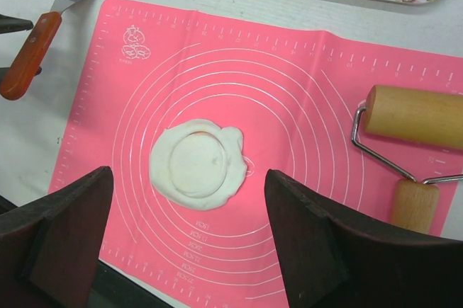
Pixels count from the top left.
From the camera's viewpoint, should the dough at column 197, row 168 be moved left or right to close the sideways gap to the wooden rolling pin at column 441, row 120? right
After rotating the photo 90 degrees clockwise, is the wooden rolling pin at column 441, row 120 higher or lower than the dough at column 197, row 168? lower
